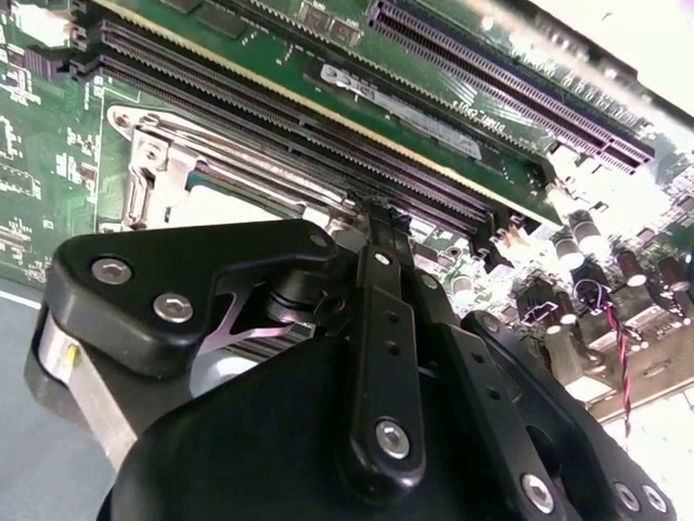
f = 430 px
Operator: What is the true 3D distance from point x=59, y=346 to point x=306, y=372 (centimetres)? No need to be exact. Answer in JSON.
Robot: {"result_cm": 4}
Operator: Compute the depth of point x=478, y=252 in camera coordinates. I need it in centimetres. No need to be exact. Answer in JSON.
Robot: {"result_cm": 15}
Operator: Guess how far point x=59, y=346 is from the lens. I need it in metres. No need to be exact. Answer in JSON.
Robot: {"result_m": 0.07}
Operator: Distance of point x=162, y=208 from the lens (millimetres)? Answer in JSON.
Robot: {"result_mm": 157}
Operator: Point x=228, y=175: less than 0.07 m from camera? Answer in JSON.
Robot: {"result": false}
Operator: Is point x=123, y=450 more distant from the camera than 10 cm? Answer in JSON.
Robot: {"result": false}
